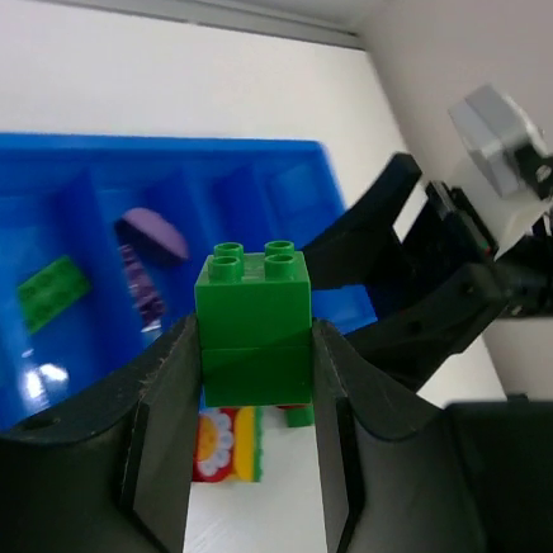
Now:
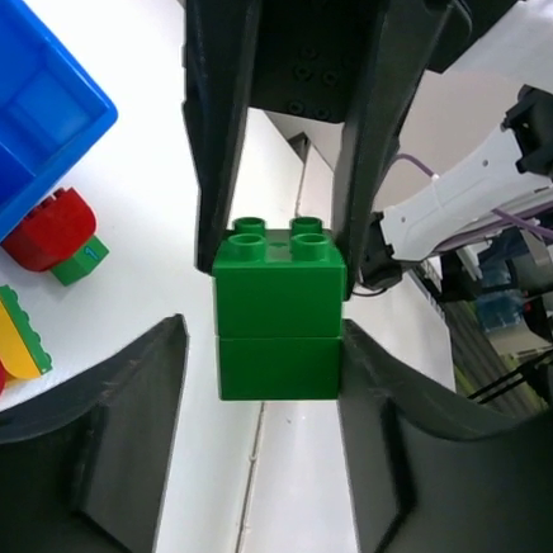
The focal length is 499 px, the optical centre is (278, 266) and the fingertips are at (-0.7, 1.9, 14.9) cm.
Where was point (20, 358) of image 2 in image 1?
[246, 460]
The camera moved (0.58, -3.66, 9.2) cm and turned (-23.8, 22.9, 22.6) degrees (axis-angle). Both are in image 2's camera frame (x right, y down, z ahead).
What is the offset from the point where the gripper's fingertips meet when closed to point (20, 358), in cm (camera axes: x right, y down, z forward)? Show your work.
In image 1: (246, 460)
Lens distortion: small
With the camera's turn undone = (246, 460) rotated by (23.8, -22.9, -22.6) degrees = (83, 291)
Parallax in y = 291 - 358 = -67 px
Pixels from centre = 291 - 266 = 25 px
Depth = (focal length · move down - pixels from centre · move ahead) / parallax = (499 · (-3.66) - 25 · 9.2) / (-67) = (-1826.34 - 230) / (-67) = -2056.34 / (-67) = 30.7 cm
Right of the camera = (x - centre x) · depth / focal length = (20 - 278) · 30.7 / 499 = -15.9 cm
Down from the camera = (y - centre y) · depth / focal length = (358 - 266) · 30.7 / 499 = 5.7 cm
From the fingertips = (right, down, depth) - fingertips = (-15.9, 5.7, 30.7) - (-0.7, 1.9, 14.9) = (-15.2, 3.8, 15.8) cm
Is that point where the fingertips would close? no
